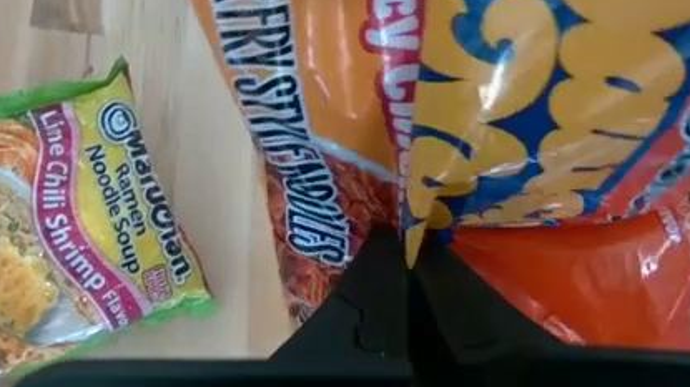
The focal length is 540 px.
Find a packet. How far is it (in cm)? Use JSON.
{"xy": [67, 254], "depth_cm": 25.0}
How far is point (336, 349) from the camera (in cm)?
6.0
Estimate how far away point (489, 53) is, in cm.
8.3
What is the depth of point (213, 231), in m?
0.31
